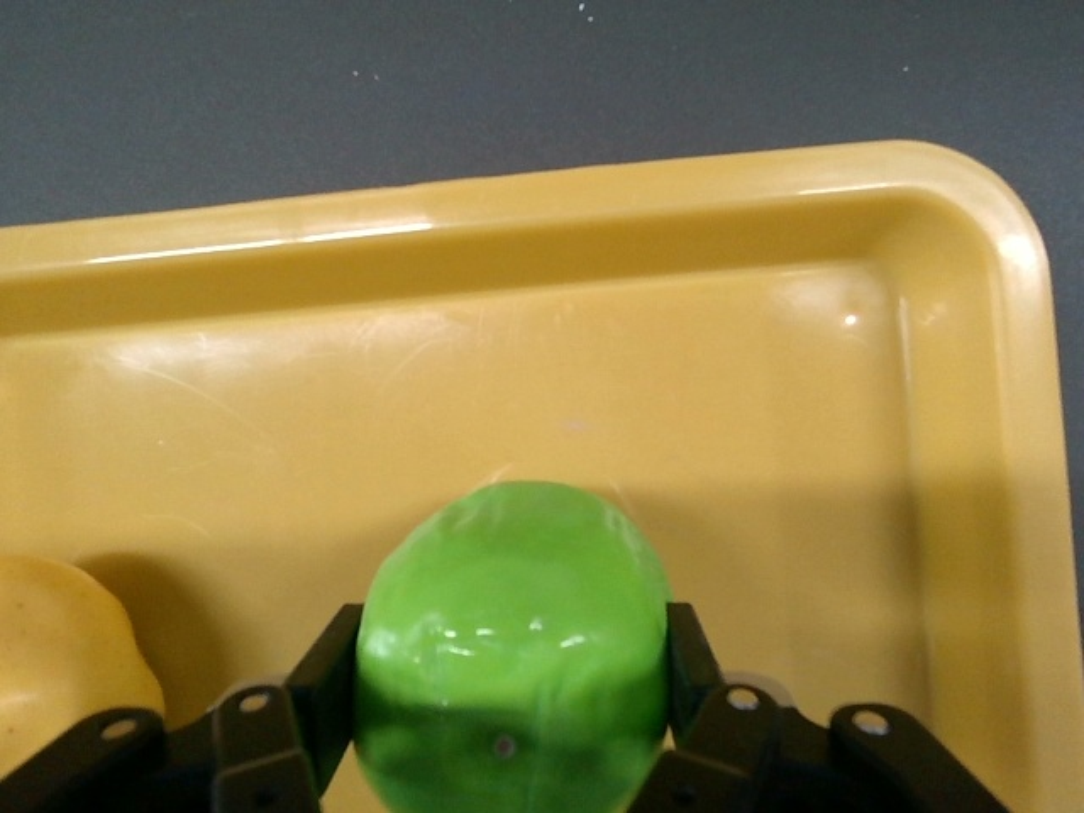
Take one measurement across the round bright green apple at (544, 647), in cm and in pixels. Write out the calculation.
Physical size ≈ 6.0 cm
Opposite edges: (358, 647), (664, 647)
Size in the image = 664 − 358 = 306 px
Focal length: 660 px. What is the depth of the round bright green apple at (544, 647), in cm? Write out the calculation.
Distance = focal length × physical size ÷ size in the image = 660 × 6.0 ÷ 306 = 12.9 cm
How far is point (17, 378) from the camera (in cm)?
20.0
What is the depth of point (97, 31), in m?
0.201
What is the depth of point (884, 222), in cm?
17.5
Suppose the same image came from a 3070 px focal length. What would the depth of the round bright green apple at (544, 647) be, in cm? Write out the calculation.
Distance = focal length × physical size ÷ size in the image = 3070 × 6.0 ÷ 306 = 60.2 cm
